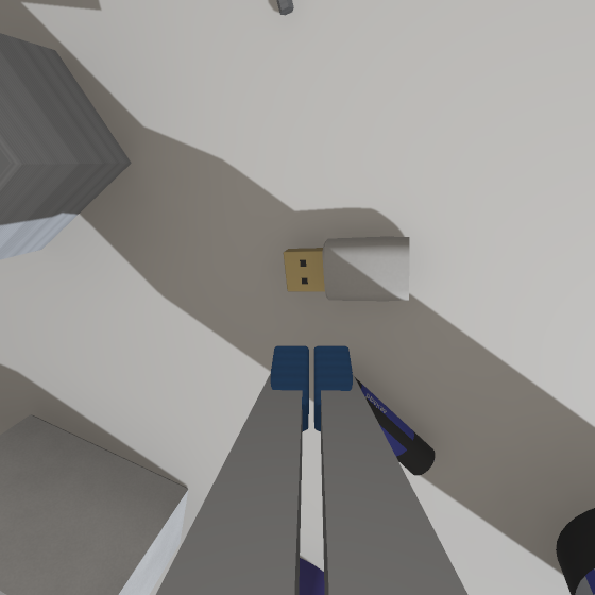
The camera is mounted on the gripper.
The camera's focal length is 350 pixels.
What's the camera depth reading for the battery at 401,437 in centimetres?
approx. 10.9 centimetres
Is the plug at 352,269 at less than 20 centimetres from the camera? Write 1 for yes and 0 for no.
1
Range to the spot at 36,584 in centimetres?
approx. 11.9 centimetres
Nearer to camera: the spot at 134,220, or the block at 81,516?
the spot at 134,220
I need to know if the spot at 557,338 is closer than 6 centimetres to the camera. Write 1 for yes and 0 for no.
0
Between the spot at 92,424 and the spot at 316,100, which is nearer the lens?
the spot at 316,100
